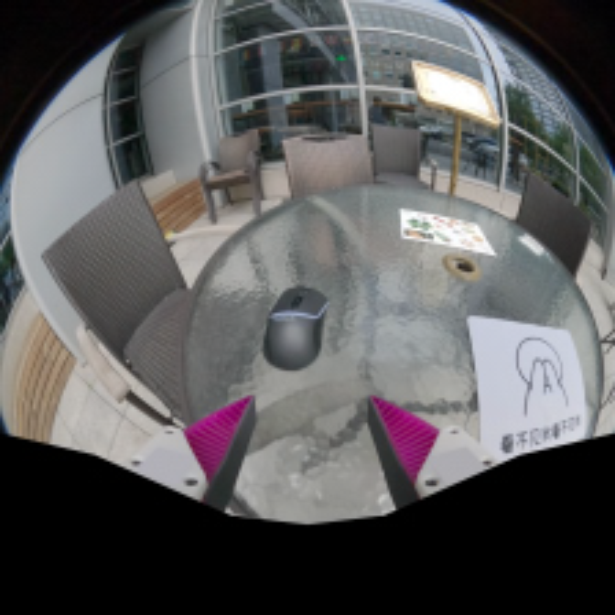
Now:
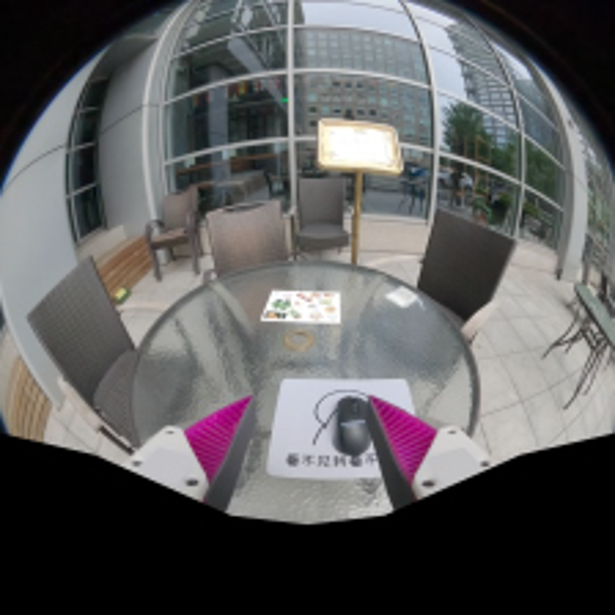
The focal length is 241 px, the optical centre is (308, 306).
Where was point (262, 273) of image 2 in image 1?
[374, 192]
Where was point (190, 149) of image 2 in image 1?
[247, 95]
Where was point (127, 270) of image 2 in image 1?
[177, 213]
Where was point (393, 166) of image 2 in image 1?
[489, 116]
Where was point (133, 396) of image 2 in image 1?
[191, 344]
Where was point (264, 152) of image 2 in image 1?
[331, 98]
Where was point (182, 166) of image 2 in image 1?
[239, 110]
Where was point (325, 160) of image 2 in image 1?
[426, 96]
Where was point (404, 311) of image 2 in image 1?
[541, 260]
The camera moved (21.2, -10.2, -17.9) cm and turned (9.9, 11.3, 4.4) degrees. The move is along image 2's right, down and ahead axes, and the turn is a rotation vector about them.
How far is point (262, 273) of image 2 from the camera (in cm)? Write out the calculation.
Same point in image 1: (374, 192)
Lens distortion: too large to triangulate
Depth by eye ≈ 87.6 cm
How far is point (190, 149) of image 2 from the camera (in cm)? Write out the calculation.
Same point in image 1: (247, 95)
Lens distortion: too large to triangulate
Depth by eye ≈ 244.7 cm
